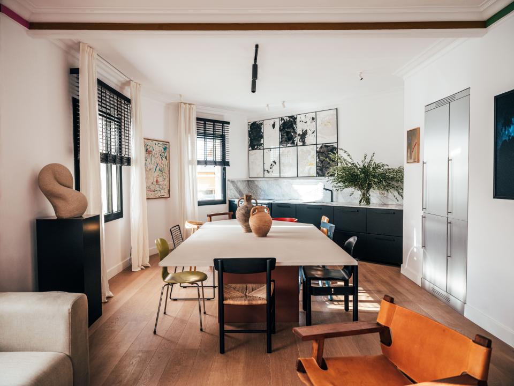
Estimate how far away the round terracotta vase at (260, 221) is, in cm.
343.0
